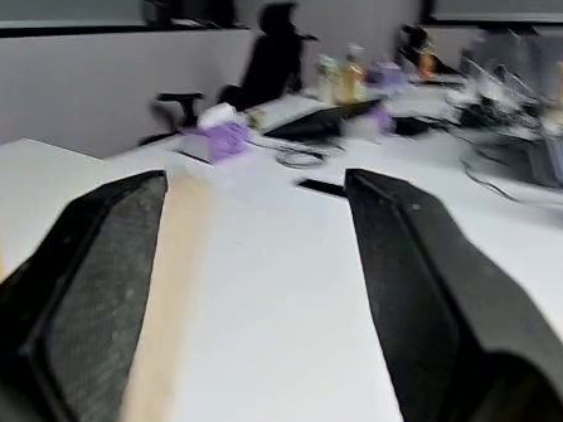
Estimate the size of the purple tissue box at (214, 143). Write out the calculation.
True size ≈ 14.2 cm
Edge pixels: (180, 150), (247, 138)
Size in pixels = sqrt((247 - 180)^2 + (150 - 138)^2) = 68 px
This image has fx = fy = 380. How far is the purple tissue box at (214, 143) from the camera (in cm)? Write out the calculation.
Depth = focal length * true size / size in pixels = 380 * 14.2 / 68 = 79.4 cm
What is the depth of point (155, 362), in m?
0.151
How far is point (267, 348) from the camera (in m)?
0.348
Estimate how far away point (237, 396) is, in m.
0.305
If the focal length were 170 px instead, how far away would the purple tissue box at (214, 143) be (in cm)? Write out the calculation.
Depth = focal length * true size / size in pixels = 170 * 14.2 / 68 = 35.5 cm
